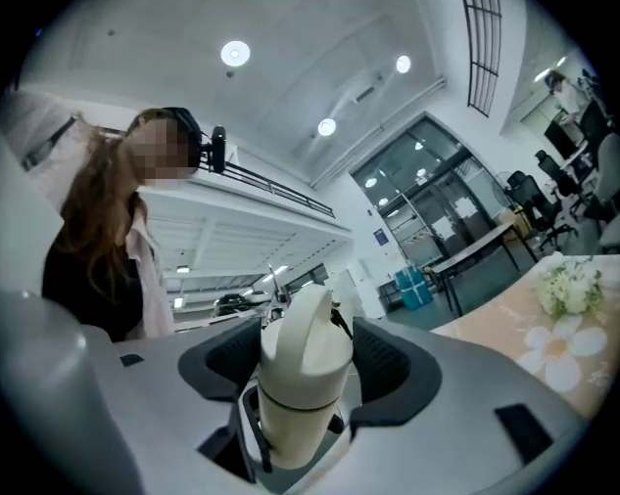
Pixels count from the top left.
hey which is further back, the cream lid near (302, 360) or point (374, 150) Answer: point (374, 150)
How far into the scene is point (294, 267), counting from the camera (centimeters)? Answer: 531.8 cm
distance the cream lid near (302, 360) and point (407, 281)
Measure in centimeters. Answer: 348.0 cm
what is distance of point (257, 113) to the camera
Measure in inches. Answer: 110.4 in
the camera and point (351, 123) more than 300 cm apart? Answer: yep
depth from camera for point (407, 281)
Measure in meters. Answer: 2.778 m
